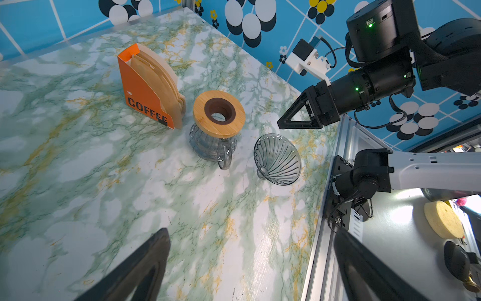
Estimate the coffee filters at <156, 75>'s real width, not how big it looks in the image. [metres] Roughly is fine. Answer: 0.11 metres
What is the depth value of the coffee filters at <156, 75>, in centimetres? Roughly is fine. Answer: 32 centimetres
